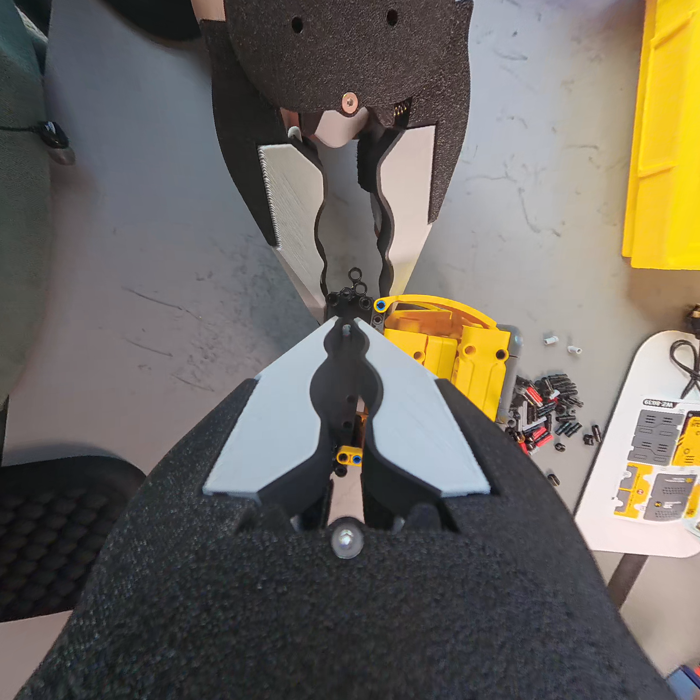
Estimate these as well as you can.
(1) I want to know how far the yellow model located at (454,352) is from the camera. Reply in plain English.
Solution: Roughly 158 millimetres.
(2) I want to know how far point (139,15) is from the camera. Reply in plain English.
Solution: Roughly 178 millimetres.
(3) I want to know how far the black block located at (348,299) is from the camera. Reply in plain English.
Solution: Roughly 159 millimetres.
